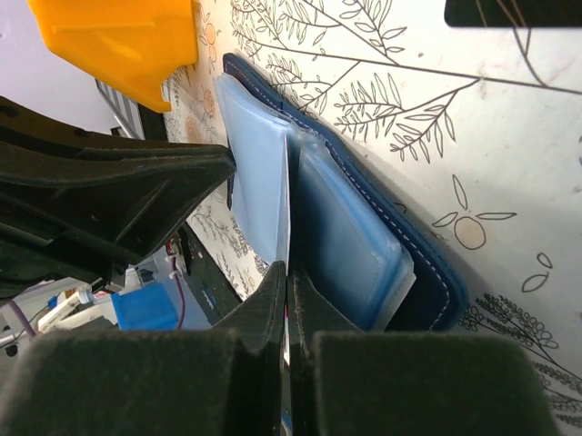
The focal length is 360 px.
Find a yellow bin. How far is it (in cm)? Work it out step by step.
Location: (130, 43)
Endpoints: (60, 56), (196, 56)
Apparent size = 196 - 60 = 136 px
Actual size ≈ 7.3 cm
Distance from the camera = focal length · actual size / apparent size = 360 · 7.3 / 136 = 19.3 cm
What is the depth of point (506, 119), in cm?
7.8
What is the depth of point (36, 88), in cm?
60.0
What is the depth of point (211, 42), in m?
0.197
